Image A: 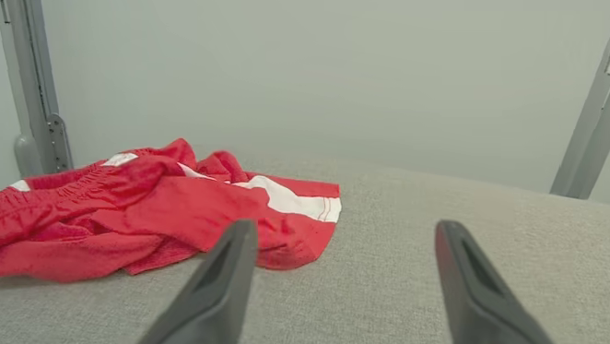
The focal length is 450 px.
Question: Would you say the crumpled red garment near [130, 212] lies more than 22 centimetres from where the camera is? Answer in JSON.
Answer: {"result": true}

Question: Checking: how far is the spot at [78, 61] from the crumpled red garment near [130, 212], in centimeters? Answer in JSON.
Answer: {"result_cm": 63.6}

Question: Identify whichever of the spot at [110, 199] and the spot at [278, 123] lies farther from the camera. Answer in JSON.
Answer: {"result": "spot at [278, 123]"}

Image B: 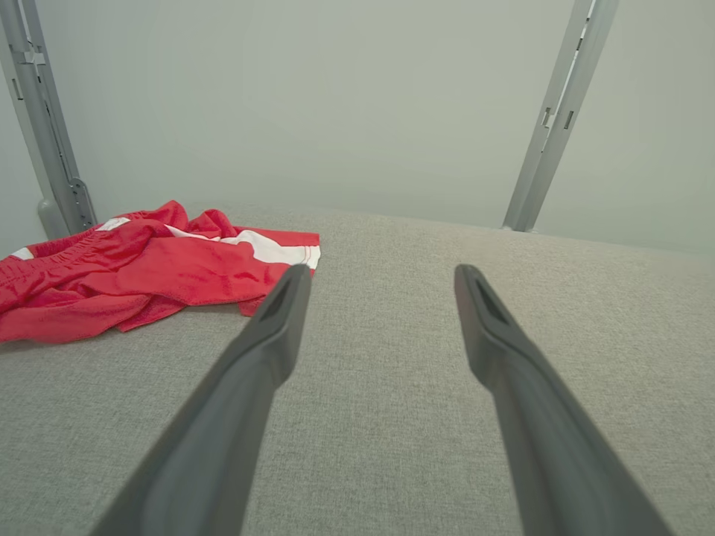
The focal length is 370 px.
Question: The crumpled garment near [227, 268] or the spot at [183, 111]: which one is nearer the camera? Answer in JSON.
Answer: {"result": "crumpled garment near [227, 268]"}

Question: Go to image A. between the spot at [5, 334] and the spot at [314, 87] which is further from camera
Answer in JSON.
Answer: {"result": "spot at [314, 87]"}

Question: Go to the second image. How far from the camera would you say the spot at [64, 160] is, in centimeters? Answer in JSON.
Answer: {"result_cm": 74.4}

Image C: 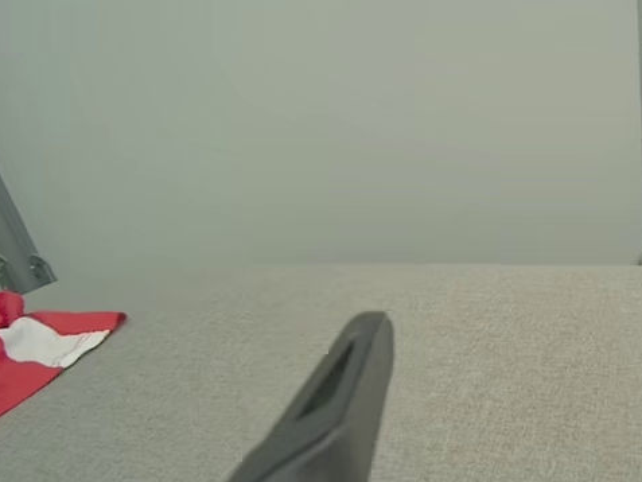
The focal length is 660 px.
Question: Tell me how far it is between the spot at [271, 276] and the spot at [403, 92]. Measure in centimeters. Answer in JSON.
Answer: {"result_cm": 31.7}

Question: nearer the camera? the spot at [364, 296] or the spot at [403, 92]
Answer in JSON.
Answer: {"result": "spot at [364, 296]"}

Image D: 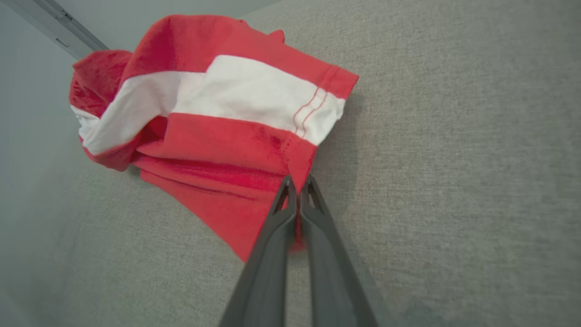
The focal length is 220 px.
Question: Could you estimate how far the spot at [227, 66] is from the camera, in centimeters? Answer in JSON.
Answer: {"result_cm": 12.7}

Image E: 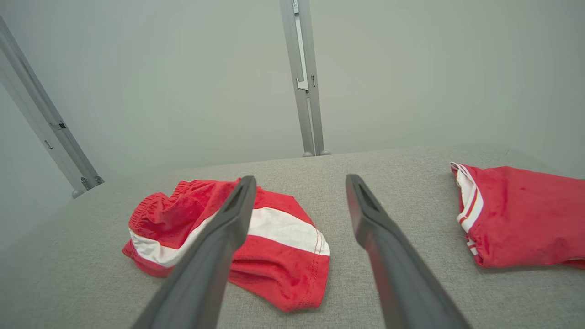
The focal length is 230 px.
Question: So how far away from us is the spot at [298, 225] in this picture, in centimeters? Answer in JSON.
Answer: {"result_cm": 27.2}

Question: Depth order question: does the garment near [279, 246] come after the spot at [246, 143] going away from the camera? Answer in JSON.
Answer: {"result": false}

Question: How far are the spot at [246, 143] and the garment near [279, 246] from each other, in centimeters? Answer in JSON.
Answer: {"result_cm": 63.6}

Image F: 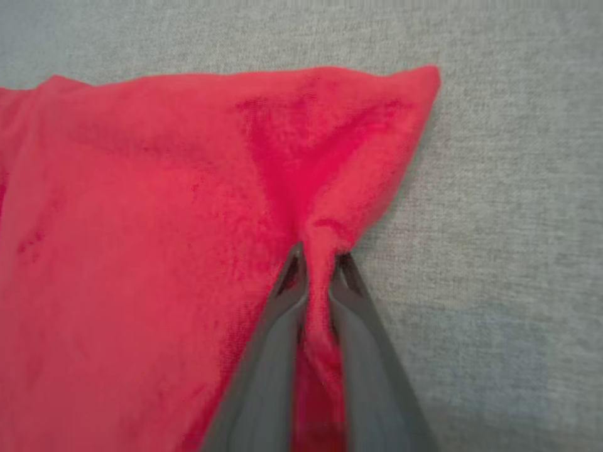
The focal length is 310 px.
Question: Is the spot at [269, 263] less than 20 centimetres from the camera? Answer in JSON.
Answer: {"result": true}

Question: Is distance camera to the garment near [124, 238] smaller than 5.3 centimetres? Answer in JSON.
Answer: {"result": false}

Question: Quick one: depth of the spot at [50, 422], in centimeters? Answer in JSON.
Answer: {"result_cm": 10.5}

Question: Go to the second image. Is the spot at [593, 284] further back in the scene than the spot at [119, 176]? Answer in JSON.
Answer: {"result": false}

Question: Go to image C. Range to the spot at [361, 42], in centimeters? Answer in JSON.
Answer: {"result_cm": 78.5}

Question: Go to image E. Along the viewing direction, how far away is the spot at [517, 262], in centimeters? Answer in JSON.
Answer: {"result_cm": 21.2}

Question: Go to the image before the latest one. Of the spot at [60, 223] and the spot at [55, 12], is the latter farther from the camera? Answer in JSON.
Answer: {"result": true}

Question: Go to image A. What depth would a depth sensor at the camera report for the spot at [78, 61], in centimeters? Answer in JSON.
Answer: {"result_cm": 86.4}

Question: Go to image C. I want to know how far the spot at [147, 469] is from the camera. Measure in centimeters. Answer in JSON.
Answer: {"result_cm": 38.1}

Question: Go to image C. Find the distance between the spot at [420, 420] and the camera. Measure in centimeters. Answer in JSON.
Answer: {"result_cm": 34.8}

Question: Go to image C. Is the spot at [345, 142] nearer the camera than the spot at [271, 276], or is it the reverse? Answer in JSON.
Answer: {"result": "spot at [271, 276]"}

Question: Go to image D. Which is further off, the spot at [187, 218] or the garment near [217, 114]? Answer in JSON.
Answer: {"result": "spot at [187, 218]"}

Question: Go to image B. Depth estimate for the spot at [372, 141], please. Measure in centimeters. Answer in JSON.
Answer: {"result_cm": 72.8}

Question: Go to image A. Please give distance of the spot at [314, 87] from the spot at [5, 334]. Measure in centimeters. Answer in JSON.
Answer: {"result_cm": 62.2}

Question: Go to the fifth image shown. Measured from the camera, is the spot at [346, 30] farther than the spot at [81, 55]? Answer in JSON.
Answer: {"result": false}

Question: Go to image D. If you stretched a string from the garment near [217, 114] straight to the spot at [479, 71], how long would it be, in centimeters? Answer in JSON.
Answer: {"result_cm": 15.2}

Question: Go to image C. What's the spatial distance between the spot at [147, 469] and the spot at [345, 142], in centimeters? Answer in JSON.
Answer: {"result_cm": 54.7}

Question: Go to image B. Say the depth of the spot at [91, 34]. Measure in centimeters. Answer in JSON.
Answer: {"result_cm": 64.5}

